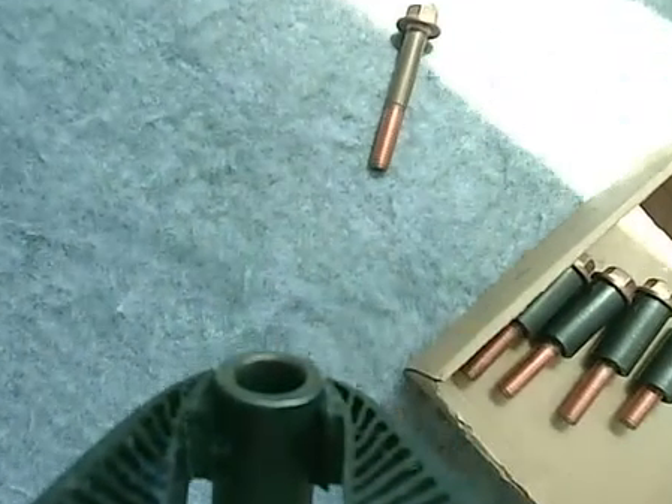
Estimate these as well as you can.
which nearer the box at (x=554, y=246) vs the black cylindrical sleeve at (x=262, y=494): The black cylindrical sleeve.
